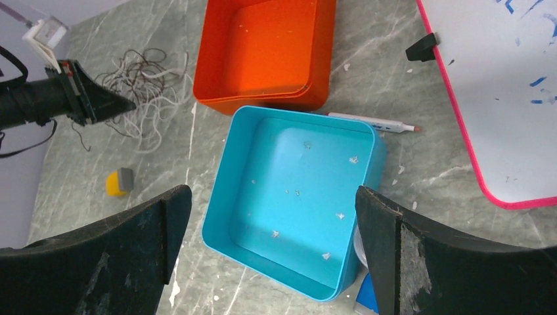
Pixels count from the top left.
Operator: With the gripper opened to 3.5 cm, will the small yellow block fit between the fingers?
Robot: no
Operator: Q: distance between the marker at column 391, row 126 and the small yellow block at column 121, row 178?
Robot: It's about 46.5 cm.
Operator: distance from camera to the small yellow block?
Robot: The depth is 51.3 cm.
Operator: Camera distance of the whiteboard at column 496, row 34?
Robot: About 22.5 cm.
